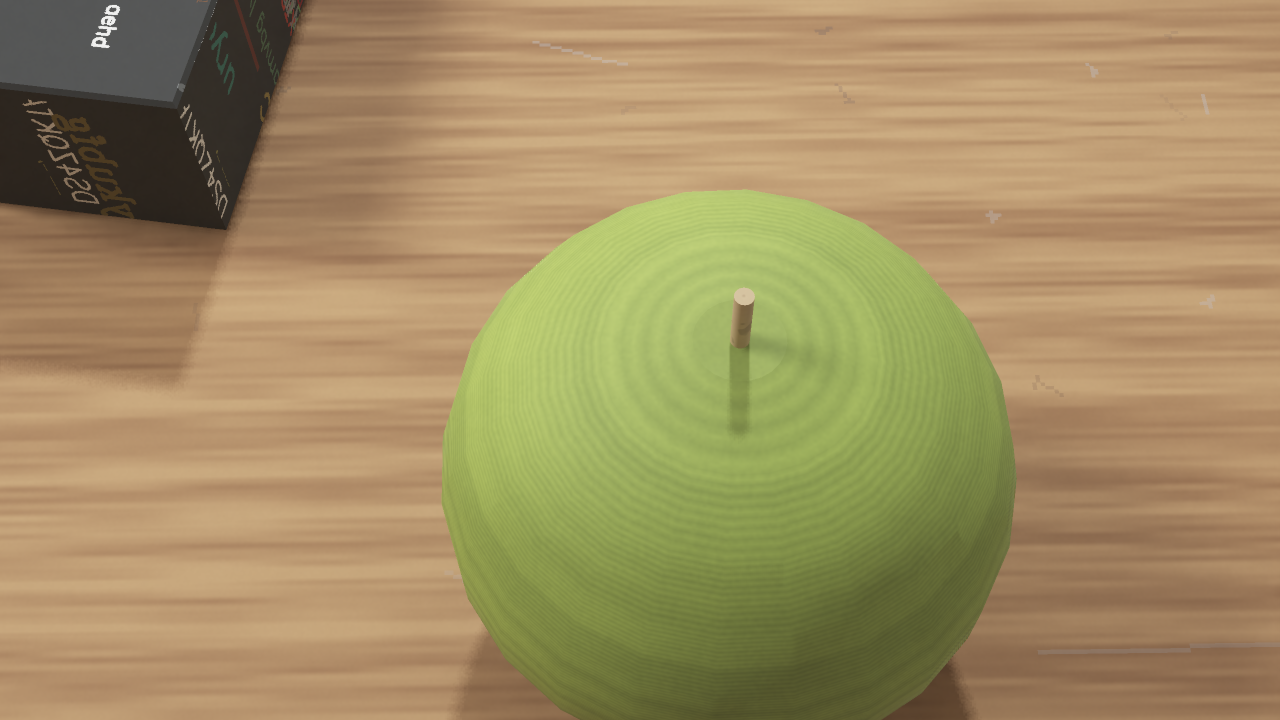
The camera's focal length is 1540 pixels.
How distant is the surface at column 556, row 426 from the surface at column 866, row 323 in centimeters? Round it.
4

How distant is the surface at column 685, row 505 from the surface at column 1019, row 451 in centimeters? Round it.
10

How distant is the surface at column 373, row 58 from the surface at column 530, row 564 in centimeters? Round it.
15

is the surface at column 556, row 426 further away than 10 cm from cam
Yes or no?
yes

The surface at column 530, row 564 is less than 12 cm from camera, true? Yes or no?
no

What's the depth to the surface at column 1260, row 201 in centimeters? Round it.
30

I'd like the distance from the camera to the surface at column 866, row 323. Answer in centimeters. Round it.
20

In this picture, how far from the camera is the surface at column 1019, row 451 in centimeters? Round it.
27

